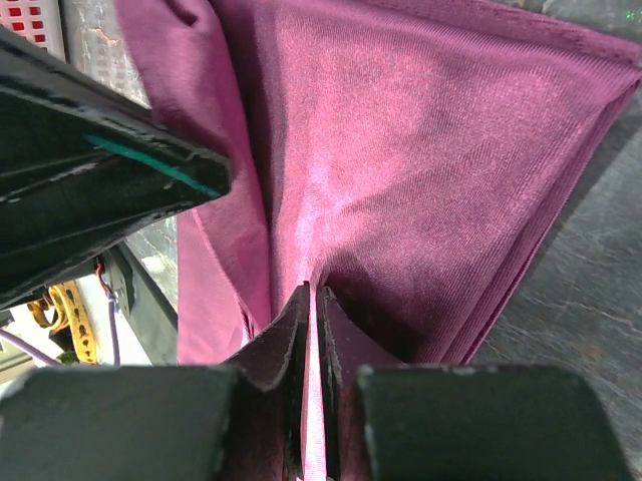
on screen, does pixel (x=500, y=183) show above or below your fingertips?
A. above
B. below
A. above
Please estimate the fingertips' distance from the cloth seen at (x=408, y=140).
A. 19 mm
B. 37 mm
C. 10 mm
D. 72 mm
D. 72 mm
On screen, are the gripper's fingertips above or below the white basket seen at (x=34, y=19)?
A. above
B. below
B. below
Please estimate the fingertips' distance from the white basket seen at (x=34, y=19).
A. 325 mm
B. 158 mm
A. 325 mm
